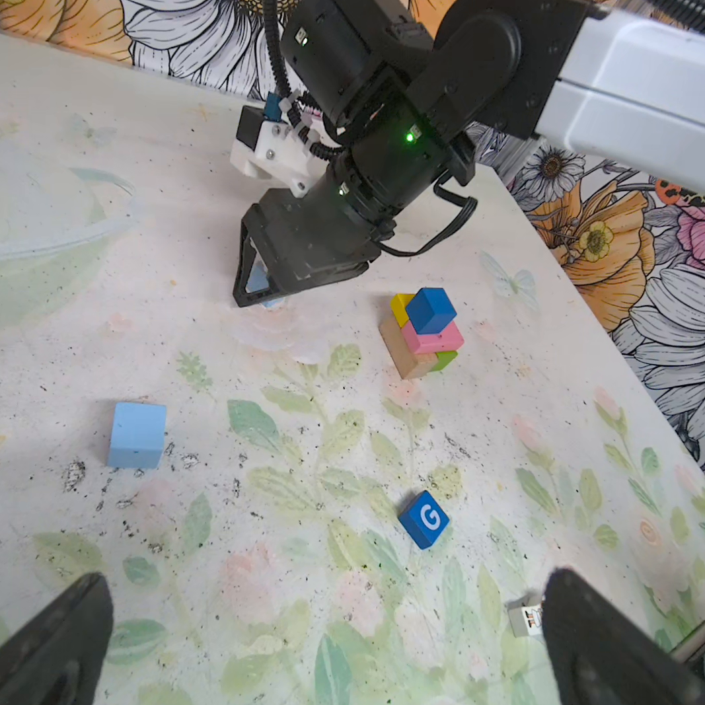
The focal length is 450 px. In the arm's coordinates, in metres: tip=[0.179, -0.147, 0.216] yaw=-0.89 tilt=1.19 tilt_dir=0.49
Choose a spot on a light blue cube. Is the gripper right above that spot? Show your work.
Light blue cube: at (137, 441)
Where the gripper would land: (162, 686)
Offset right in the picture: about -0.045 m
Offset up in the picture: about 0.111 m
Picture right, in the arm's axes = (cos(yaw), sin(yaw)) = (cos(-0.89), sin(-0.89)) = (0.629, -0.777)
Picture up, in the arm's axes = (-sin(yaw), cos(yaw)) = (0.777, 0.629)
Move = offset right * picture right + offset up * picture up = -0.045 * (0.629, -0.777) + 0.111 * (0.777, 0.629) = (0.058, 0.105) m
Goal = tip + move = (0.179, -0.147) + (0.058, 0.105) = (0.237, -0.042) m
Distance to move = sqrt(0.058^2 + 0.105^2) = 0.120 m
Lined up (within 0.02 m)? 0.120 >= 0.02, so no
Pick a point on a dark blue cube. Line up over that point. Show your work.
Dark blue cube: at (423, 519)
Where the gripper would land: (162, 686)
Offset right in the picture: about 0.172 m
Offset up in the picture: about 0.101 m
Picture right, in the arm's axes = (cos(yaw), sin(yaw)) = (cos(-0.89), sin(-0.89)) = (0.629, -0.777)
Picture up, in the arm's axes = (-sin(yaw), cos(yaw)) = (0.777, 0.629)
Move = offset right * picture right + offset up * picture up = 0.172 * (0.629, -0.777) + 0.101 * (0.777, 0.629) = (0.187, -0.070) m
Goal = tip + move = (0.179, -0.147) + (0.187, -0.070) = (0.366, -0.217) m
Distance to move = sqrt(0.187^2 + (-0.070)^2) = 0.200 m
Lined up already (within 0.02 m)? 0.200 >= 0.02, so no
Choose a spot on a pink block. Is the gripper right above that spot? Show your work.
Pink block: at (436, 342)
Where the gripper would land: (162, 686)
Offset right in the picture: about 0.191 m
Offset up in the picture: about 0.252 m
Picture right, in the arm's axes = (cos(yaw), sin(yaw)) = (cos(-0.89), sin(-0.89)) = (0.629, -0.777)
Picture up, in the arm's axes = (-sin(yaw), cos(yaw)) = (0.777, 0.629)
Move = offset right * picture right + offset up * picture up = 0.191 * (0.629, -0.777) + 0.252 * (0.777, 0.629) = (0.316, 0.010) m
Goal = tip + move = (0.179, -0.147) + (0.316, 0.010) = (0.495, -0.137) m
Distance to move = sqrt(0.316^2 + 0.010^2) = 0.316 m
Lined up (within 0.02 m)? 0.316 >= 0.02, so no
